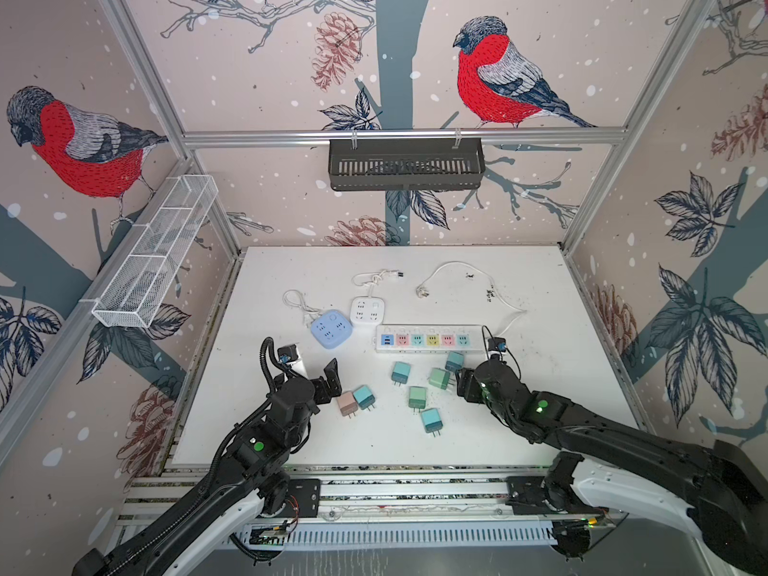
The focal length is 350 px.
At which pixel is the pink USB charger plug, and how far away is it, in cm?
(348, 406), 86.0 cm
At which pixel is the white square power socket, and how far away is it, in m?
(364, 309), 1.039 m
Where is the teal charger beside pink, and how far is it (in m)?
(364, 397), 0.871 m
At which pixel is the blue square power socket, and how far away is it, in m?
(332, 328), 1.001 m
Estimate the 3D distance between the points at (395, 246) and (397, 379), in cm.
53.0
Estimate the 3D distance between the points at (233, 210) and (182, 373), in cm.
52.5
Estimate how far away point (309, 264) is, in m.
1.187
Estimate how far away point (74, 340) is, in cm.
59.9
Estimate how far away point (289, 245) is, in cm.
126.9
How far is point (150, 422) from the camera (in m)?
0.842
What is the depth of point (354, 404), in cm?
86.3
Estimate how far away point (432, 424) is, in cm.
82.7
